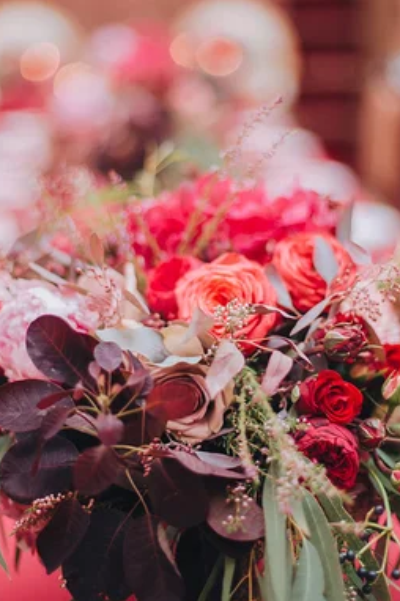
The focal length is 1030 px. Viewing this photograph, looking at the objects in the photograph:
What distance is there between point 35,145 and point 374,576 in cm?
301

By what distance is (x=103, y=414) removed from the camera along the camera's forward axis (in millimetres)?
691

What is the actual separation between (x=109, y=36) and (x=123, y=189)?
2.40 metres

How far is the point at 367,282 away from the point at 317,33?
5.72 meters

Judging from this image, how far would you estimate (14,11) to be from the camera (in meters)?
4.51

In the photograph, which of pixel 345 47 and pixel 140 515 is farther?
pixel 345 47

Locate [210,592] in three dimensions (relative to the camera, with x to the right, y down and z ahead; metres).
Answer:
(0.01, 0.21, 0.75)

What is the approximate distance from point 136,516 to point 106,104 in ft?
7.75

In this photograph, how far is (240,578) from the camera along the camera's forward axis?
2.49ft

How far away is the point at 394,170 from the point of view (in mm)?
4415

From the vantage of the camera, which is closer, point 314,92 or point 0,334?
point 0,334

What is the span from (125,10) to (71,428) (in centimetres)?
594

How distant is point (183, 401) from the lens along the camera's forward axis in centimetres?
72

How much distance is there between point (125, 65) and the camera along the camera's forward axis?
10.3 ft

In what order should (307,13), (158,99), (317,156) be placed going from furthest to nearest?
(307,13) > (317,156) > (158,99)

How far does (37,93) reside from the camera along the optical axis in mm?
4012

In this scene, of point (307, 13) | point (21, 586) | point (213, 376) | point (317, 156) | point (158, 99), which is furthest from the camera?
point (307, 13)

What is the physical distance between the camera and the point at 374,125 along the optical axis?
191 inches

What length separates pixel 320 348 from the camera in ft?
2.68

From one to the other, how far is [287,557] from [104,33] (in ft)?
10.4

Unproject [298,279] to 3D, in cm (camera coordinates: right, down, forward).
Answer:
(9, -2, 89)

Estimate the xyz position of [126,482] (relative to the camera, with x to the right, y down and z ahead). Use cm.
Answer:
(-5, 13, 73)

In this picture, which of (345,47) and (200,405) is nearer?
(200,405)
